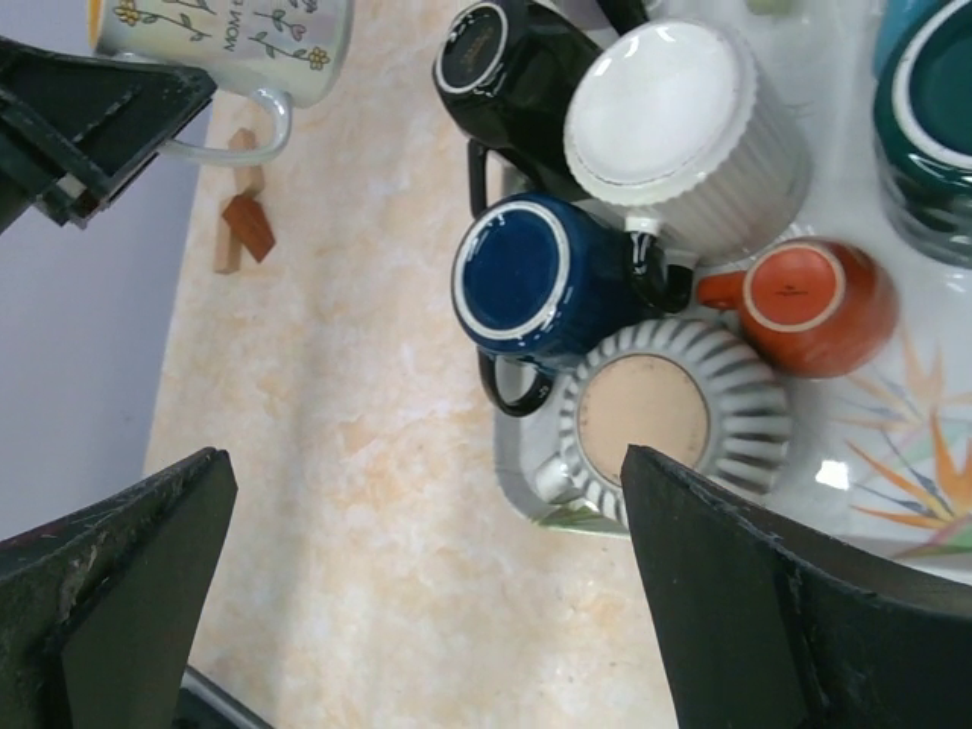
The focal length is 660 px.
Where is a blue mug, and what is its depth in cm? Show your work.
Position in the image: (544, 295)
Opposite edges: (474, 341), (607, 228)
Size in pixels = sqrt((607 - 474)^2 + (341 - 228)^2) = 175 px
Physical size: about 8.5 cm
Distance = focal length * physical size / size in pixels = 660 * 8.5 / 175 = 32.1 cm
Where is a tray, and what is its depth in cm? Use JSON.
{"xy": [937, 459], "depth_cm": 27.6}
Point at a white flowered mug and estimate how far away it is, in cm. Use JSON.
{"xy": [266, 44], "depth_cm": 32.5}
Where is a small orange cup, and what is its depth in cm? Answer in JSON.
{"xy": [811, 296], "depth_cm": 26.6}
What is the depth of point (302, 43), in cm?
33.1
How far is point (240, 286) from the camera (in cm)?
64.8
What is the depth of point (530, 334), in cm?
31.4
